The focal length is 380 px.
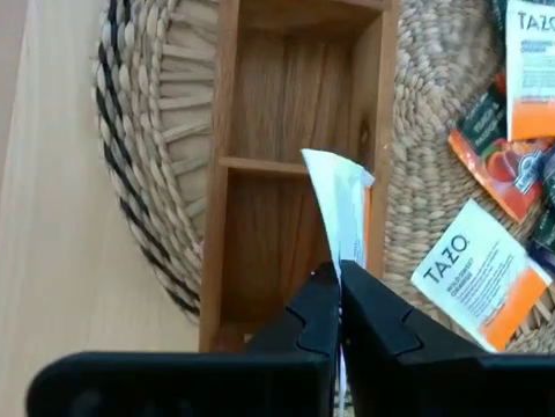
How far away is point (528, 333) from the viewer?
0.235 m

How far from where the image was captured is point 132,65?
0.643 ft

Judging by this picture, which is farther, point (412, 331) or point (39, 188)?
point (39, 188)

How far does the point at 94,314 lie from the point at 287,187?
0.390ft

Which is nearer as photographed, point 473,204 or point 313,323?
point 313,323

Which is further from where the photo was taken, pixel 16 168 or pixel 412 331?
pixel 16 168

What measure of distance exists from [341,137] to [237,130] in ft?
0.187

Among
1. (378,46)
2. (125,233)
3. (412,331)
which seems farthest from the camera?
(125,233)

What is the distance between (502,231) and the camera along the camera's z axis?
8.97 inches

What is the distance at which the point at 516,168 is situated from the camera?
0.225 metres

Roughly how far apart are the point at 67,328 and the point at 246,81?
15.5 cm

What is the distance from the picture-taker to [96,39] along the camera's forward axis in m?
0.196

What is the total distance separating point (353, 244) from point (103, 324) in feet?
0.493

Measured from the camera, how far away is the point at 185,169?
200 mm

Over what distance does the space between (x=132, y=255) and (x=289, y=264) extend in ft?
0.270

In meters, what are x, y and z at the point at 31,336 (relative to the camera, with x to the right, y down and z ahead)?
(-0.120, 0.063, 0.191)

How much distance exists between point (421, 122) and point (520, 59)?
0.073m

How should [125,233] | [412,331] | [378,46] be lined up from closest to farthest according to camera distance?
[412,331]
[378,46]
[125,233]

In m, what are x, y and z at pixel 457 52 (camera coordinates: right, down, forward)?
(0.113, -0.097, 0.226)

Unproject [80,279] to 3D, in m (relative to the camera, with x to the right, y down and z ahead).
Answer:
(-0.099, 0.036, 0.195)

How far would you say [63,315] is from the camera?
0.193m

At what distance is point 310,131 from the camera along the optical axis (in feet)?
0.671

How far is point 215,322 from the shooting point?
0.163 m
